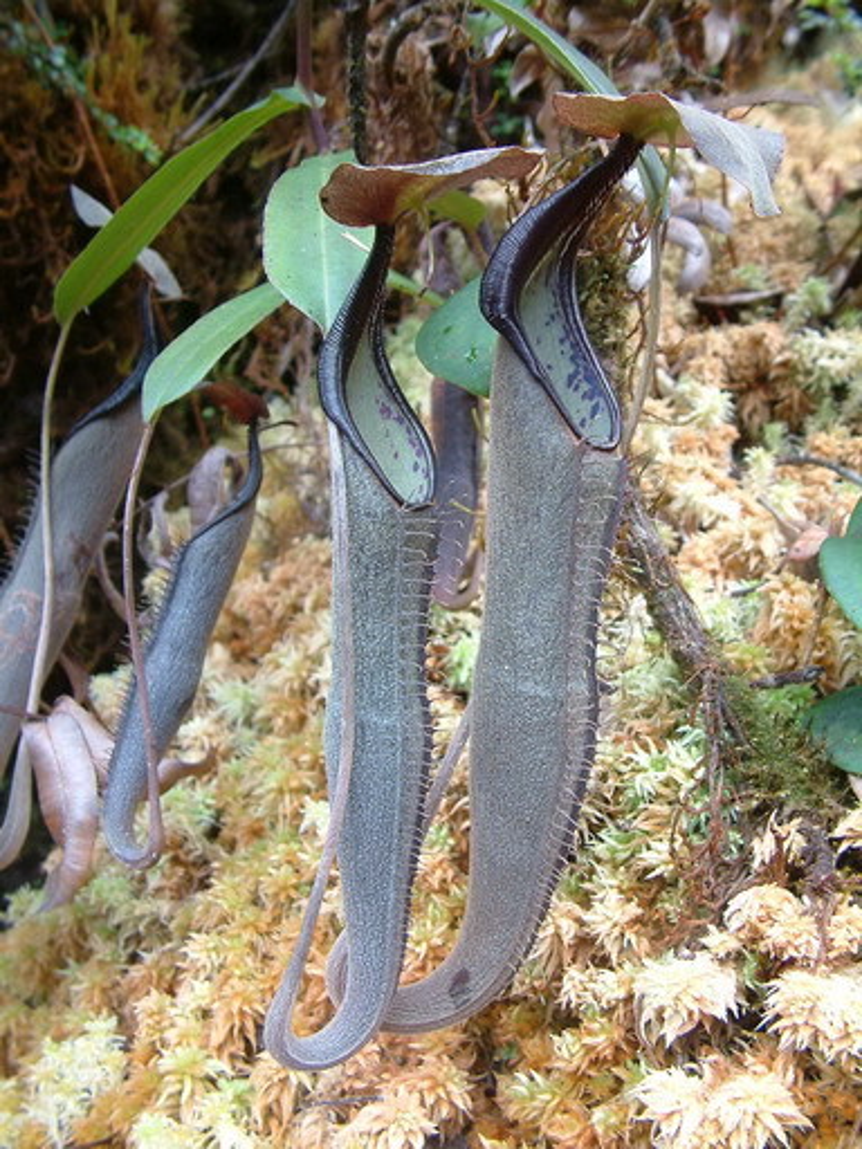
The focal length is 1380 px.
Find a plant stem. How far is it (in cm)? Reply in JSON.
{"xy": [138, 654], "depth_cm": 34.8}
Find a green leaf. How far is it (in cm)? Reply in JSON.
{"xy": [158, 205], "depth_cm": 36.8}
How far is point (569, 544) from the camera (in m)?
0.276
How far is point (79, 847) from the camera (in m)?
0.379
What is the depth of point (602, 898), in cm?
34.8
